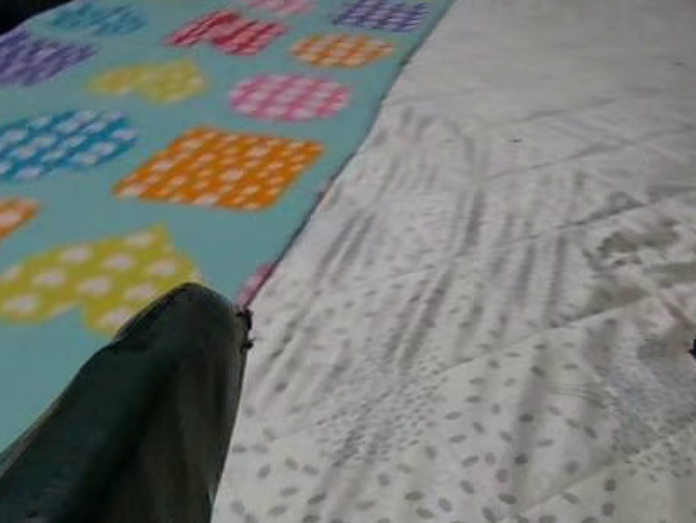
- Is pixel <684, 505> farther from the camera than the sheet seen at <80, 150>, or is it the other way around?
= sheet seen at <80, 150>
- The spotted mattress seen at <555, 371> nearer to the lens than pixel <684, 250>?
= yep
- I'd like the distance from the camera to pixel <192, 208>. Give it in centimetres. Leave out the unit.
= 54
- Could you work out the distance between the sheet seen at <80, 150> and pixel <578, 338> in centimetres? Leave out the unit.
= 45
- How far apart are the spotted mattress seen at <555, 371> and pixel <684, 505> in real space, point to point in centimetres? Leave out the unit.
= 10
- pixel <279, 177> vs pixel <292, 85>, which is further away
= pixel <292, 85>
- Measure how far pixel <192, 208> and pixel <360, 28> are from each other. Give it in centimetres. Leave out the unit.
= 50
